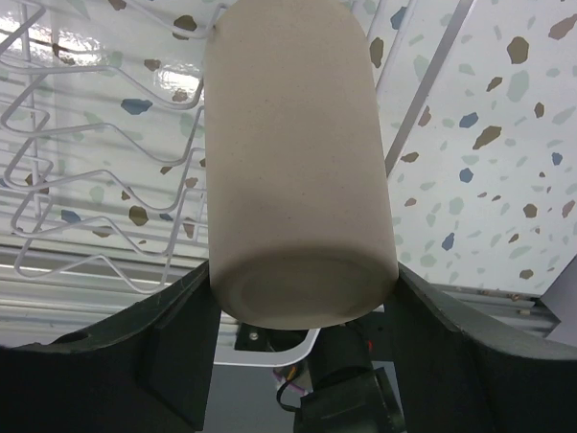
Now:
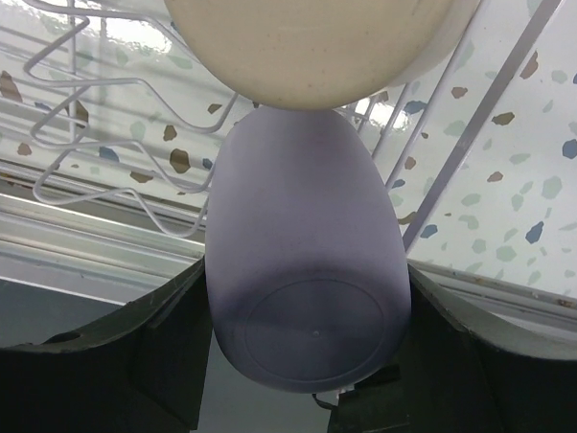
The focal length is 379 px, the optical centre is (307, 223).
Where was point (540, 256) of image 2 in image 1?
[455, 259]
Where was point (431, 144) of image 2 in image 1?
hidden
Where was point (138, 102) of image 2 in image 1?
[96, 170]
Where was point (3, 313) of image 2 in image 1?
out of view
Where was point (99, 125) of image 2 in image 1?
[60, 192]
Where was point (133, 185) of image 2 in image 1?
[95, 240]
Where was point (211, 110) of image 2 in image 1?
[163, 171]
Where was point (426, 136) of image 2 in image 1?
hidden
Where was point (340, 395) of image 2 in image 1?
[302, 398]
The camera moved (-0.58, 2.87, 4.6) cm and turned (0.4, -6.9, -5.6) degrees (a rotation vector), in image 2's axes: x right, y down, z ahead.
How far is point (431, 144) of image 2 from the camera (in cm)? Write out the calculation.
Same point in image 1: hidden, so can't triangulate
Depth ≈ 26.3 cm
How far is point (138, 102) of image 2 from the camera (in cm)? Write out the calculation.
Same point in image 1: (96, 170)
Lens distortion: small
Corrected for the turn = (96, 170) rotated by (-0.4, 6.9, 5.6) degrees = (158, 159)
Shift in y = 159 - 102 = 57 px
Pixels from centre = 159 - 223 = -64 px
Depth = (focal length × move down - pixels from centre × move ahead) / shift = (379 × 2.87 - (-64) × 4.6) / 57 = (1087.73 - (-294.4)) / 57 = 1382.13 / 57 = 24.2 cm
